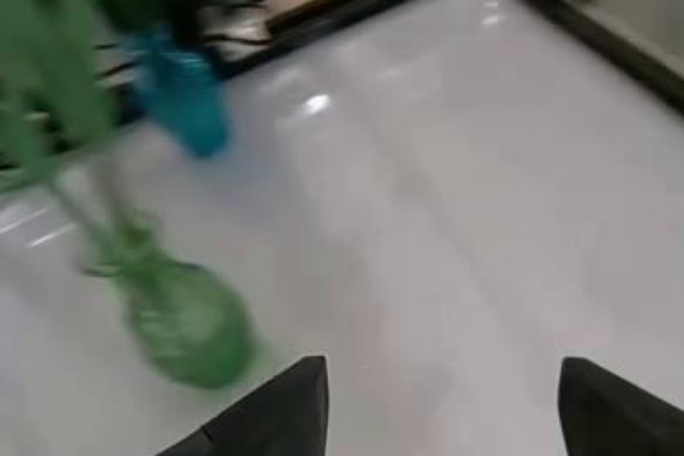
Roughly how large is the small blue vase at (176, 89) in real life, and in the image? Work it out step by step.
Actual size ≈ 12.1 cm
Edge pixels: (159, 30), (195, 155)
Size in the image = √((195 − 159)² + (155 − 30)²) = 130 px
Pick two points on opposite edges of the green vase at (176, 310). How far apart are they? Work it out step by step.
Actual size ≈ 6.8 cm
Edge pixels: (139, 346), (215, 273)
Size in the image = √((215 − 139)² + (346 − 273)²) = 105 px
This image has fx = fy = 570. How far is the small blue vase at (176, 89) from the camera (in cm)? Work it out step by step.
Depth = focal length × actual size / size in the image = 570 × 12.1 / 130 = 53.1 cm
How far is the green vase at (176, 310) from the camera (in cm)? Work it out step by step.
Depth = focal length × actual size / size in the image = 570 × 6.8 / 105 = 36.9 cm
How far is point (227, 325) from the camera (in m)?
0.39
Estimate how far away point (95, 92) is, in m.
0.28
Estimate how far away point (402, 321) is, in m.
0.41
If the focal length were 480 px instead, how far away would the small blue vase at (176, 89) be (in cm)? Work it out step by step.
Depth = focal length × actual size / size in the image = 480 × 12.1 / 130 = 44.7 cm
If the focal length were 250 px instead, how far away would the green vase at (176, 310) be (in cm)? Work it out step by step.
Depth = focal length × actual size / size in the image = 250 × 6.8 / 105 = 16.2 cm
